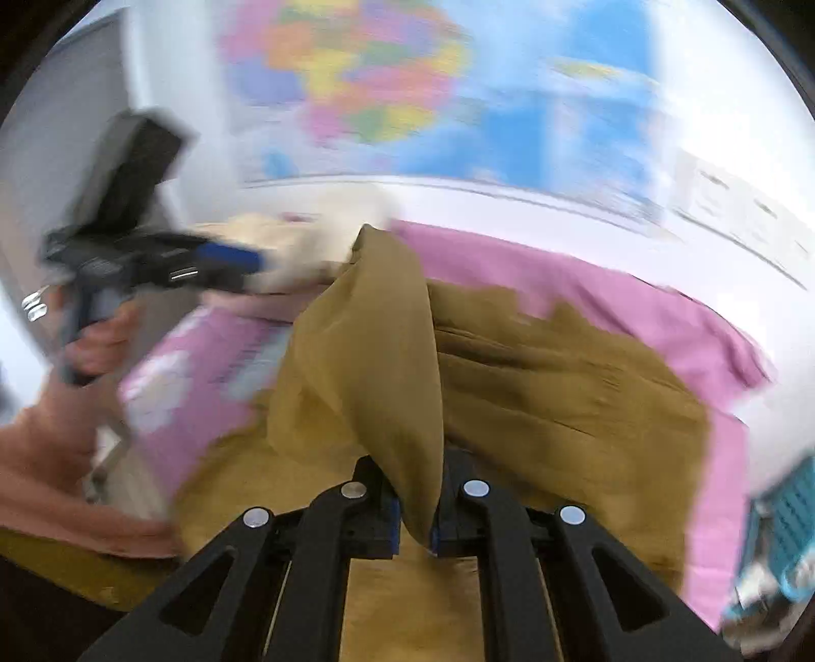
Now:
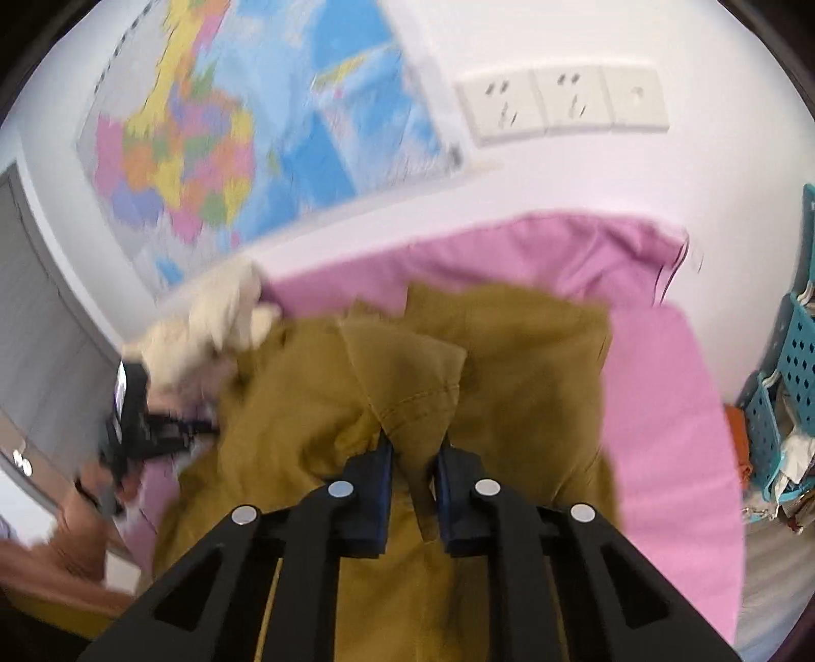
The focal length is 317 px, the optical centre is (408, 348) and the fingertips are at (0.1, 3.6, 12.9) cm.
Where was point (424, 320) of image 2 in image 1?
[580, 349]
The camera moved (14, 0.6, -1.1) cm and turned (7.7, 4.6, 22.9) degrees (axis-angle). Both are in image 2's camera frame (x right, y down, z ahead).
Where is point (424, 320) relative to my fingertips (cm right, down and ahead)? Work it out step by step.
Match in image 1: (580, 349)
Lens distortion: too large to triangulate
Depth ~ 34.7 cm
Right of the camera = (x - centre x) * depth / focal length = (424 - 408) * 34.7 / 317 = 1.8 cm
Down from the camera = (y - centre y) * depth / focal length = (320 - 348) * 34.7 / 317 = -3.1 cm
Offset = (right, down, depth) - fingertips = (1.8, -3.1, 34.7) - (0.1, 3.6, 12.9) = (1.7, -6.7, 21.8) cm
Would the fingertips close on that exact spot? no
